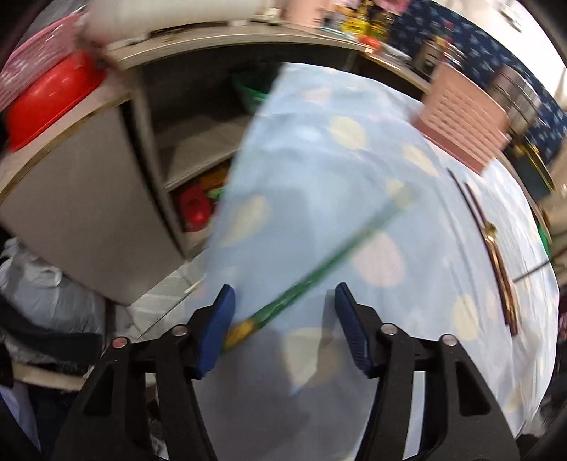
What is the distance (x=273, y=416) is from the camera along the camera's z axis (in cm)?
8.1

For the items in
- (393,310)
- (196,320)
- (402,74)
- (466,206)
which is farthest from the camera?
(402,74)

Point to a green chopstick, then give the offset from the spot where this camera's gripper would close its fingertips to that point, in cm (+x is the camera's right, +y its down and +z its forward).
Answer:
(319, 270), offset (2.2, -1.1, -0.1)

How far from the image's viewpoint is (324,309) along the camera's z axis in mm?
116

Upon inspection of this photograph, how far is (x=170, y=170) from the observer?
0.503 meters

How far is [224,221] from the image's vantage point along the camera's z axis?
0.529 ft

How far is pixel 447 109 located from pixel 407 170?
19.0cm

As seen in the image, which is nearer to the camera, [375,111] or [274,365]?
[274,365]

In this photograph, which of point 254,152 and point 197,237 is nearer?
point 254,152

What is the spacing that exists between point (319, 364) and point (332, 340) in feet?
0.051

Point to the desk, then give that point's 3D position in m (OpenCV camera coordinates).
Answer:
[354, 160], at (0.069, -0.068, 0.197)

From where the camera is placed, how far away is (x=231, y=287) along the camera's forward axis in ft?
0.366

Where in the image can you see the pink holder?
[464, 124]

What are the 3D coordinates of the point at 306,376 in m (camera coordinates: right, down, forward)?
(0.012, 0.075, 0.094)

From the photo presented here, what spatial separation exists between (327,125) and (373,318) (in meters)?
0.207

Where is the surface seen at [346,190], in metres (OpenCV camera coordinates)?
(0.051, -0.033, 0.171)

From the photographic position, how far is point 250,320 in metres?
0.109

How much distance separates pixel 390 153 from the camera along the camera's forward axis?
0.728ft

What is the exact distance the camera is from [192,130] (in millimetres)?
597

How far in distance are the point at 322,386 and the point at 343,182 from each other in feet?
0.498
